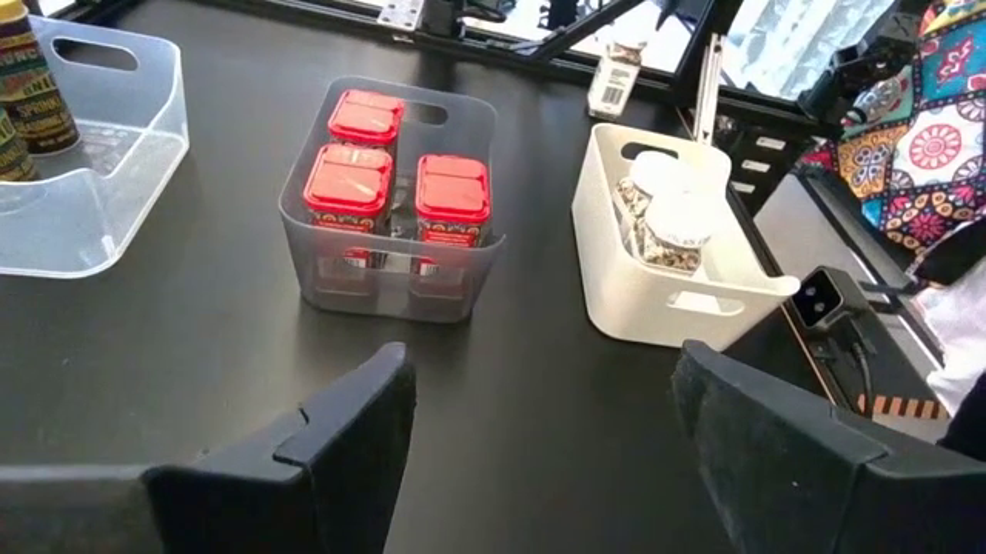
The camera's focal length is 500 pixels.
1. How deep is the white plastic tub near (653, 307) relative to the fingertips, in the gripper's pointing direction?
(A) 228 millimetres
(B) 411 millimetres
(A)
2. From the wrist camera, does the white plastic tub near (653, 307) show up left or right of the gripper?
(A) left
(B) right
(B)
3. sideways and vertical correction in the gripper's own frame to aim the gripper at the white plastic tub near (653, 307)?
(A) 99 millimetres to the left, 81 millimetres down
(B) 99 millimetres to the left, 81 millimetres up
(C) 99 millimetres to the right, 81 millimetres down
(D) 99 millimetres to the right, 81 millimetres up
(C)
